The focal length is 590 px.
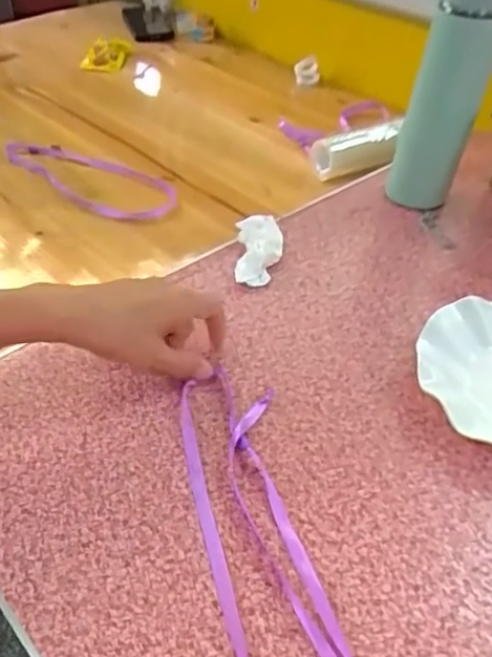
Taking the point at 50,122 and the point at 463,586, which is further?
the point at 50,122

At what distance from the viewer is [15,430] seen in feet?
1.401

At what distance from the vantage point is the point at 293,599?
35.1 cm

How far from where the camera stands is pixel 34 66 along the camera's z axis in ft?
3.474

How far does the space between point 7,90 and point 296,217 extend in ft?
1.949

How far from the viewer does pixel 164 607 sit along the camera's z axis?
33.6cm

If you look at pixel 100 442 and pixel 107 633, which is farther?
pixel 100 442

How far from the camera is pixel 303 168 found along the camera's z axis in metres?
0.838

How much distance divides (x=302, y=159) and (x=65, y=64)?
0.483 metres

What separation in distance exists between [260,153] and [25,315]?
0.565 m

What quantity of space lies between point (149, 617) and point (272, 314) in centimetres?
30.4

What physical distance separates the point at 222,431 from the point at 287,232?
283 mm

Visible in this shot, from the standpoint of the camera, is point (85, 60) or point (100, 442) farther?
point (85, 60)

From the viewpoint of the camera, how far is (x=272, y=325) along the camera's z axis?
1.786 ft

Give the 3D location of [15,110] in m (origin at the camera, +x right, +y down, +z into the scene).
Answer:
(-0.371, -0.339, 0.952)

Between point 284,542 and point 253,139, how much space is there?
0.659 m

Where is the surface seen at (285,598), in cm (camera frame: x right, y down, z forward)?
(2.4, 16.8, 35.1)

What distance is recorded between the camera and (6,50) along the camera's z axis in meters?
1.132

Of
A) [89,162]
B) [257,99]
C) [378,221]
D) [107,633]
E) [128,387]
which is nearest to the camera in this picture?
[107,633]

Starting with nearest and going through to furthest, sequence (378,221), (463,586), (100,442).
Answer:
(463,586) < (100,442) < (378,221)

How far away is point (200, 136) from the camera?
0.938 meters

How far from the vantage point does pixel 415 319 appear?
0.560m

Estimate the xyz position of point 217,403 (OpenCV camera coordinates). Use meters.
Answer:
(-0.025, 0.062, 0.466)
